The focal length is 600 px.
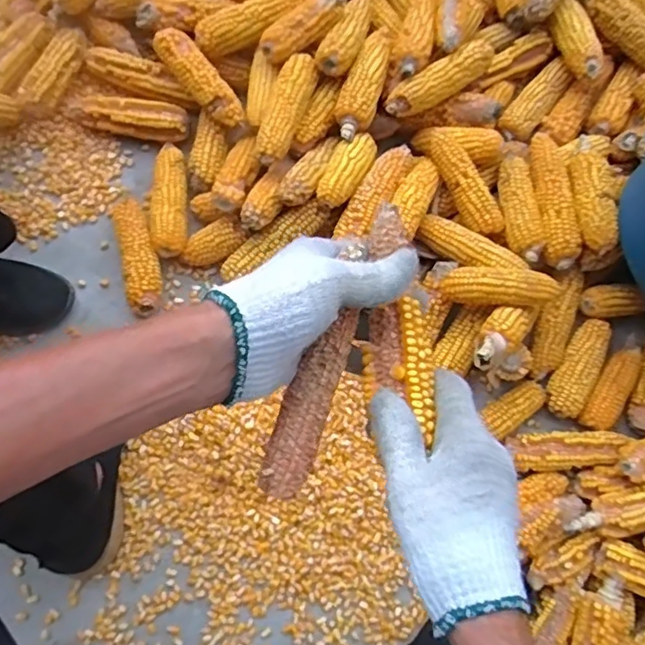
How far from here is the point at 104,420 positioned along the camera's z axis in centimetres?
29.2

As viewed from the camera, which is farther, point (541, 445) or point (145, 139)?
point (145, 139)

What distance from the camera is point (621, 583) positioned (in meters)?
0.668

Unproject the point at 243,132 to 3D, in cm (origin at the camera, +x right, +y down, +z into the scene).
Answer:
(-10.6, -25.4, 80.1)

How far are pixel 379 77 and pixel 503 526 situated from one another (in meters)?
0.617

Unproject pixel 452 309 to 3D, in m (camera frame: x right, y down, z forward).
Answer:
(0.168, -0.017, 0.773)

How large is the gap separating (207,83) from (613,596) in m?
0.784

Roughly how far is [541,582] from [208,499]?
1.336ft

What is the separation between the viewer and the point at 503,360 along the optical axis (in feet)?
2.384

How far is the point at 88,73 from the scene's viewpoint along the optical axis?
2.718 ft

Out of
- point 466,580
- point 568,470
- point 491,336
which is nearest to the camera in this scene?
point 466,580

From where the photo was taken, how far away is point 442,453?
34.0cm

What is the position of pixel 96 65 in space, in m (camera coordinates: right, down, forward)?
(-0.310, -0.354, 0.819)

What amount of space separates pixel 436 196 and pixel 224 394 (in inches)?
21.54

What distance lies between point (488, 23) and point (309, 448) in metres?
0.786

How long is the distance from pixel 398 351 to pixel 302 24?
1.845 feet

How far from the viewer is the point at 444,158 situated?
2.494ft

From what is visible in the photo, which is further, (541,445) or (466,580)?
(541,445)

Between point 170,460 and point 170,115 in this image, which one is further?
point 170,115

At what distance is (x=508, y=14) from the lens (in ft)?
2.826

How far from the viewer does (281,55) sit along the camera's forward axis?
77.4cm

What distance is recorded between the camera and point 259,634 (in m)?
0.705

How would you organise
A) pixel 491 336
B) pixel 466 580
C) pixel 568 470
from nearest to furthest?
pixel 466 580
pixel 491 336
pixel 568 470
